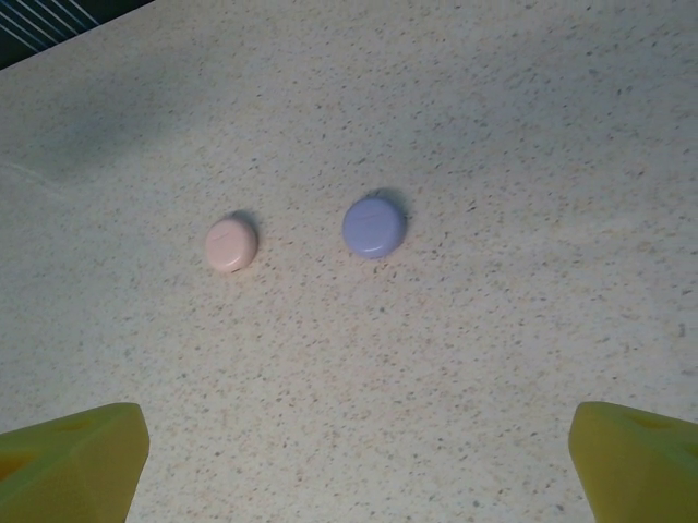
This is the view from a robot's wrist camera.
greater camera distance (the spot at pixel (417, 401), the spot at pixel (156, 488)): The spot at pixel (156, 488).
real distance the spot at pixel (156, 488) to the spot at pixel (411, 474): 8.8 inches.
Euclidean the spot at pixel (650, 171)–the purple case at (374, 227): 7.5 inches.
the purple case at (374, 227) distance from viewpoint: 12.7 inches.
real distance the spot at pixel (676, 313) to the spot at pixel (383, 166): 9.0 inches.
